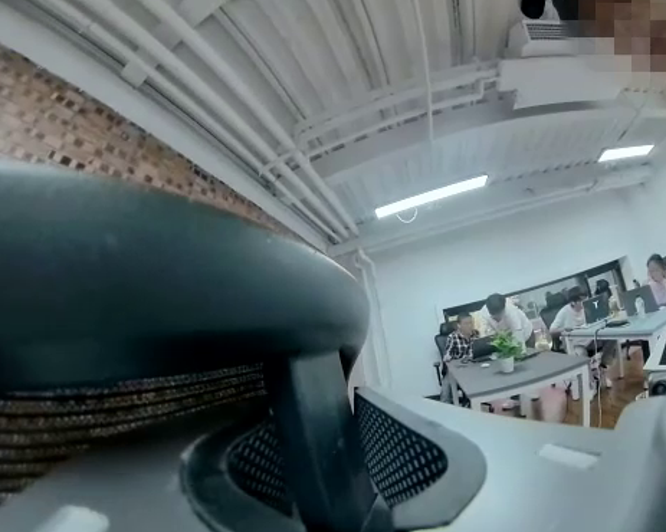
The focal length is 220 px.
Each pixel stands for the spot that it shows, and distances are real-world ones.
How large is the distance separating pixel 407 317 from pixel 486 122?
2567mm

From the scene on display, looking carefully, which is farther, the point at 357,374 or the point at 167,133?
the point at 357,374

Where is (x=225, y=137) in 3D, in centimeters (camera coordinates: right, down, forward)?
(-69.0, -84.8, 123.2)

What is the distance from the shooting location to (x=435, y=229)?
2750mm

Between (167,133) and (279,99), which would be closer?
(167,133)

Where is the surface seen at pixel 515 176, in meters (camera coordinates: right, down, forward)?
(2.704, -1.400, 2.596)

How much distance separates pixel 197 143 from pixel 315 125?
923mm

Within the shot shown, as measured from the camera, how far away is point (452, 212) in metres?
2.670

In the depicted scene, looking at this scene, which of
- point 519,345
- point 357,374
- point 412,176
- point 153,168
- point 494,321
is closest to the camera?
point 153,168

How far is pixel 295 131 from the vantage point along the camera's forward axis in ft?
5.584

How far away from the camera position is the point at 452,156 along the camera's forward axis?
228.0 cm

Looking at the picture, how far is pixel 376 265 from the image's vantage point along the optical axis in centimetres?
344.5

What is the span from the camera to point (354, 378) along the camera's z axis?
108.17 inches

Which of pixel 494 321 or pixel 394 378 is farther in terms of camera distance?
pixel 394 378

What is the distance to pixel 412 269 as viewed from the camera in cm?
325.4

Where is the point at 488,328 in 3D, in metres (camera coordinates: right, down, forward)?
(1.791, 0.688, 2.118)

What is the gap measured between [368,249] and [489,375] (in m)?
2.198

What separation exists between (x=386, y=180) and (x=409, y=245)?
1.202 meters

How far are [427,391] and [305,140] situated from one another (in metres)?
3.343

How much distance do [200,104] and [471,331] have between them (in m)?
3.217

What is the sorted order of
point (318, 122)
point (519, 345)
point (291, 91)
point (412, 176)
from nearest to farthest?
point (519, 345), point (291, 91), point (318, 122), point (412, 176)

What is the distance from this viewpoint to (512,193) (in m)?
2.467

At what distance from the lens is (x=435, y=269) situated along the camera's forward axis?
3.146 meters
